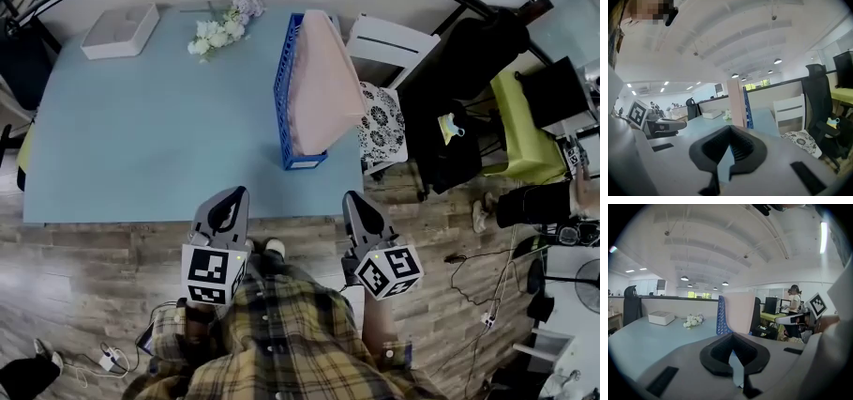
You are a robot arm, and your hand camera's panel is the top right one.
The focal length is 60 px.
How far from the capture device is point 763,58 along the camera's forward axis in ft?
13.677

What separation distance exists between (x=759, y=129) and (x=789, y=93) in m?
0.654

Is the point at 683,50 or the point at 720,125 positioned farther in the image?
the point at 683,50

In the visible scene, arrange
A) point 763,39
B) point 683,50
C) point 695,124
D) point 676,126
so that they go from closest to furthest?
point 676,126
point 695,124
point 683,50
point 763,39

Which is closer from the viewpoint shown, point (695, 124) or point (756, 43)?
point (695, 124)

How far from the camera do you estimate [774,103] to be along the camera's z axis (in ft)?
2.031

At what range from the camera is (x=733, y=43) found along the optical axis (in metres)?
2.867

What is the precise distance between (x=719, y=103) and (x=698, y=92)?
6001mm

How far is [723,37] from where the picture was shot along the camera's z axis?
236.0 cm

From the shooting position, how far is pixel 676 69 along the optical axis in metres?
2.381

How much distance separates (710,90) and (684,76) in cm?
308.4

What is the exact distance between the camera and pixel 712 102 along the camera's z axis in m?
1.119

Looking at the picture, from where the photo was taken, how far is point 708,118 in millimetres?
879

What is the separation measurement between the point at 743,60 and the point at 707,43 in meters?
3.006

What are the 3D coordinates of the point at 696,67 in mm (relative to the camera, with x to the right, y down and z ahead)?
(-2072, -1850, 3408)

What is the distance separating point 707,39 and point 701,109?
305.6 cm

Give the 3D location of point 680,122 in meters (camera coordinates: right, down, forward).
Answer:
(-0.166, 0.083, 0.179)

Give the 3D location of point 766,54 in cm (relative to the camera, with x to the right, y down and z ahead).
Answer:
(263.3, -317.7, 372.4)

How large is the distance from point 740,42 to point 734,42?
1.024 feet

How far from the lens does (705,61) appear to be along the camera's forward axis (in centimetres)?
381.8

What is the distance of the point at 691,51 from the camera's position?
2.448m

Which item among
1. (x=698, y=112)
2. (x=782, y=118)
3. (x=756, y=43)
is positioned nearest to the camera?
(x=782, y=118)

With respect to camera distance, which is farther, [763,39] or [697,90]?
[697,90]
